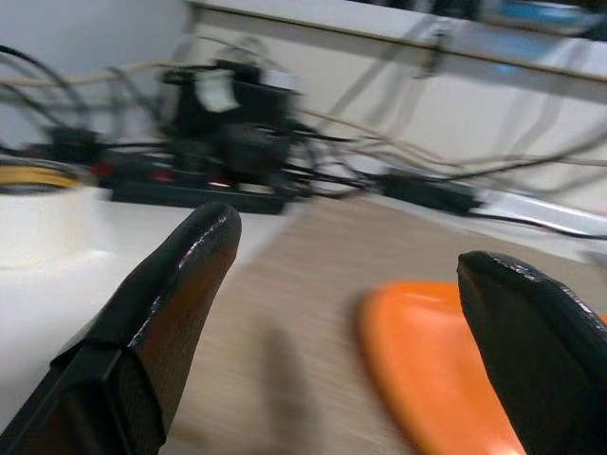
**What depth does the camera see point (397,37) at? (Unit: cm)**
Approx. 53.5 centimeters

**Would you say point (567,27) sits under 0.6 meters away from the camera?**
Yep

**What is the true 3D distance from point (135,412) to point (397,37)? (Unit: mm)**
Approx. 582 millimeters

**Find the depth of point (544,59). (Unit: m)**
Approx. 0.480 meters

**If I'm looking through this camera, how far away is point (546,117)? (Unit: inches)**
Approx. 20.1 inches

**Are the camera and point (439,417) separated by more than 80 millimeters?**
Yep

